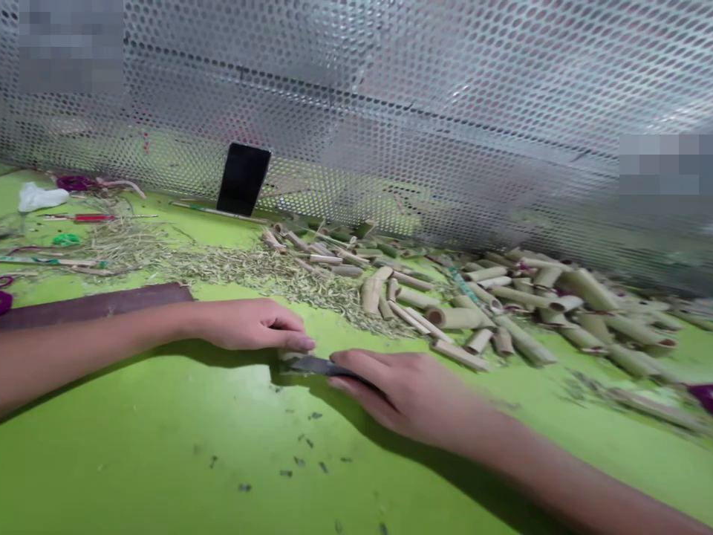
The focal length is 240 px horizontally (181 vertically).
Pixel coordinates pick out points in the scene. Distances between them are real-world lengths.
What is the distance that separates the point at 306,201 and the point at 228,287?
112.3cm

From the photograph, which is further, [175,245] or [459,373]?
[459,373]

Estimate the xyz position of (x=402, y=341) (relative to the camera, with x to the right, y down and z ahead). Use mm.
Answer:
(53, 129, 363)

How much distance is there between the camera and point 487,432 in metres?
0.240

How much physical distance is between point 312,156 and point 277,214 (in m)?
0.791

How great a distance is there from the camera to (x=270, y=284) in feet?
1.071

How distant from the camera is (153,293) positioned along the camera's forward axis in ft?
0.716

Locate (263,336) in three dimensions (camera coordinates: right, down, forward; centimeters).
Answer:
(-8.0, 8.4, 20.2)

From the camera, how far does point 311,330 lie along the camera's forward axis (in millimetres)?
306

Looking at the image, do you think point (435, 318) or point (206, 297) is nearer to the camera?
point (206, 297)

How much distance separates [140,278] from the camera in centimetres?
22.3

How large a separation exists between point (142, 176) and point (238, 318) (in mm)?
1351

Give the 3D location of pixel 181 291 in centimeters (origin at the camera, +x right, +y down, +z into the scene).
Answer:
(-20.8, 4.3, 24.1)

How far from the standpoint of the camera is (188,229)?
0.336 m

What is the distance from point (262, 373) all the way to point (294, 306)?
119mm

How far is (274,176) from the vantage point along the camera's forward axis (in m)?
1.104

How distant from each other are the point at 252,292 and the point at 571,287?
0.531 m

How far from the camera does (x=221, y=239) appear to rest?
357 millimetres

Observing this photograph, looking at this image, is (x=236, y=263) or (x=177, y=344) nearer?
(x=177, y=344)

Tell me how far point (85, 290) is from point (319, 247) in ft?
1.143

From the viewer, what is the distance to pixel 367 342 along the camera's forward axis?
33.3cm
